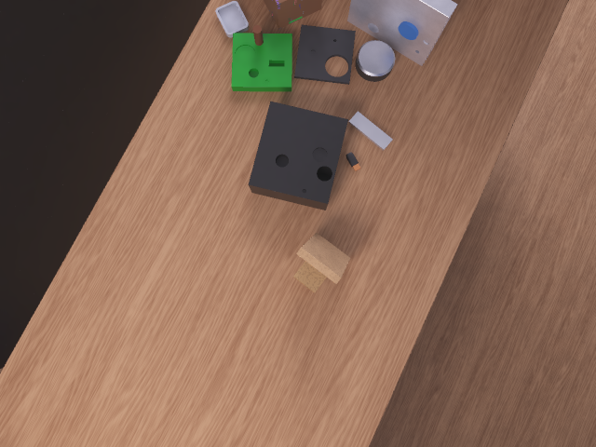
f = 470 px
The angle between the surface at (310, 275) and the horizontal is 0 degrees.
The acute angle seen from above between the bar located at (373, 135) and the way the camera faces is 50 degrees.
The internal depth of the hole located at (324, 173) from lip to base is 6.1 centimetres.
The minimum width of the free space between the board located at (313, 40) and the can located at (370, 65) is 0.7 centimetres.
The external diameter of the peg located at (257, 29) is 1.9 centimetres.
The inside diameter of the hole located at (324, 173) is 3.1 centimetres.
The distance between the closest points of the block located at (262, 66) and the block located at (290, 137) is 5.5 centimetres.
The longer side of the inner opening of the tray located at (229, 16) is 6.3 centimetres.
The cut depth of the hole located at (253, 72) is 1.2 centimetres.
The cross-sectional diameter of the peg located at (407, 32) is 4.4 centimetres.
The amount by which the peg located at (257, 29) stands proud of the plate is 5.1 centimetres.
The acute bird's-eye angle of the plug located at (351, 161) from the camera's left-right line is 61 degrees.
